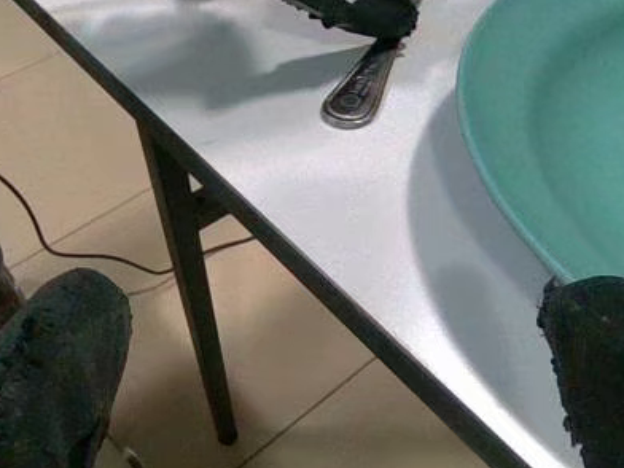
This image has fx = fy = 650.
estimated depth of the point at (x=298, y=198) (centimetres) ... 21.5
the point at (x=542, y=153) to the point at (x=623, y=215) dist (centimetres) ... 3.1
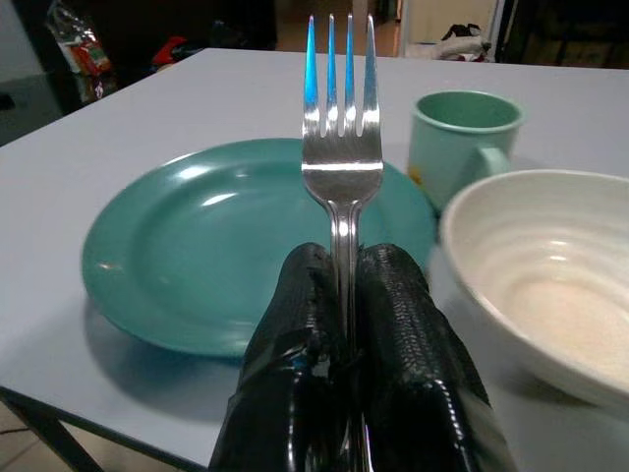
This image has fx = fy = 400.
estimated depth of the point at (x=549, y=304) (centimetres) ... 21.9
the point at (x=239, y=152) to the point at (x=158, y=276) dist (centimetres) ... 13.5
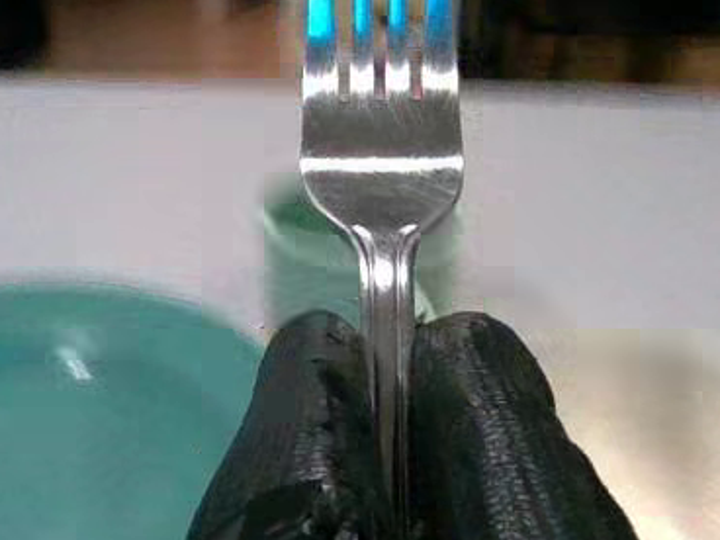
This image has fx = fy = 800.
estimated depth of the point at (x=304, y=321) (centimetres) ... 9.6
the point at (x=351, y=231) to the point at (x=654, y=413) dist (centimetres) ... 19.0
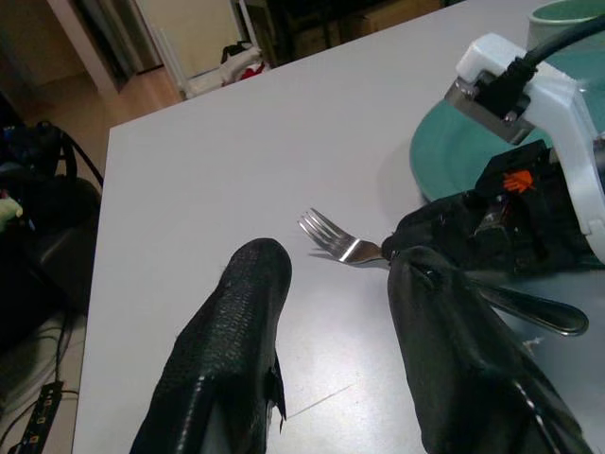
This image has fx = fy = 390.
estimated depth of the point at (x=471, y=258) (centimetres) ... 19.0
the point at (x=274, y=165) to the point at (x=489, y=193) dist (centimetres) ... 26.5
